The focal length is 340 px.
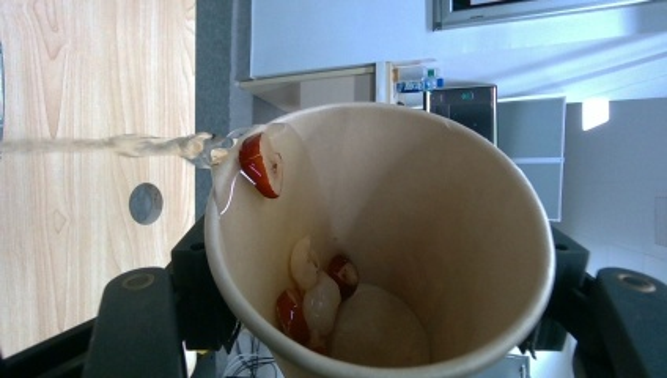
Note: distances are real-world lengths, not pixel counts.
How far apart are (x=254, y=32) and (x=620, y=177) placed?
2145 mm

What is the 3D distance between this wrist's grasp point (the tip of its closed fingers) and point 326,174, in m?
0.017

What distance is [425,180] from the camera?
0.111m

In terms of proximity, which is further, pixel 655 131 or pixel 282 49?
pixel 655 131

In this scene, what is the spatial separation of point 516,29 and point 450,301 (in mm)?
1494

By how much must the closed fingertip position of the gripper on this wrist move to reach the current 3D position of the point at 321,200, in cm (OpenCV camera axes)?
(-1.3, -0.2, 1.1)

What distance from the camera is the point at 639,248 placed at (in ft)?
6.292

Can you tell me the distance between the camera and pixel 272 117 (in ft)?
6.603

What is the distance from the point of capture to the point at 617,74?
60.76 inches

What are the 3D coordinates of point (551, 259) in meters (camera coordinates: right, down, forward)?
(0.043, 0.014, 0.066)

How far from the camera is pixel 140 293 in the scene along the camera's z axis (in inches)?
2.41

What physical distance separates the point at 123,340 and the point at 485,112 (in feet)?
6.201

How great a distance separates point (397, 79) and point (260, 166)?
5.084ft

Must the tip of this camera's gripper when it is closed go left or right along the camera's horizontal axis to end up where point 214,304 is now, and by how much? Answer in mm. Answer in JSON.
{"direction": "left", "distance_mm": 35}

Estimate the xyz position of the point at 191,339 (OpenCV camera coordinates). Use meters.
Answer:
(-0.032, 0.034, 0.076)

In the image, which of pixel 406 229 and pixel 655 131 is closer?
pixel 406 229

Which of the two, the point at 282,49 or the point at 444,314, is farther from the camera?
the point at 282,49

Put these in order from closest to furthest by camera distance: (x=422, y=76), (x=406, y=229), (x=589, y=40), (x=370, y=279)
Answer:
(x=406, y=229) < (x=370, y=279) < (x=589, y=40) < (x=422, y=76)

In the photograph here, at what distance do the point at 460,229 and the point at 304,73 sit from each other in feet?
5.129

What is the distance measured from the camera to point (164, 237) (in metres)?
0.428

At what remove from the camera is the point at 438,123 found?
9.7 centimetres

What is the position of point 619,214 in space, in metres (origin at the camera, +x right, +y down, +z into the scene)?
(1.638, 0.150, 1.939)

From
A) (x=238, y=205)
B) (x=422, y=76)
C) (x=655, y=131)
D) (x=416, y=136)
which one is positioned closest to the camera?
(x=238, y=205)

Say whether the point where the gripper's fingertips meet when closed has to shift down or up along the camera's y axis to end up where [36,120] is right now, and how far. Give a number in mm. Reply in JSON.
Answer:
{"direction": "up", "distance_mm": 65}

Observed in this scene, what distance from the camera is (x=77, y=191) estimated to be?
32.5cm

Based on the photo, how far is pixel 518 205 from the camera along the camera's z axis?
0.259ft

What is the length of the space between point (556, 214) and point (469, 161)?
219.0cm
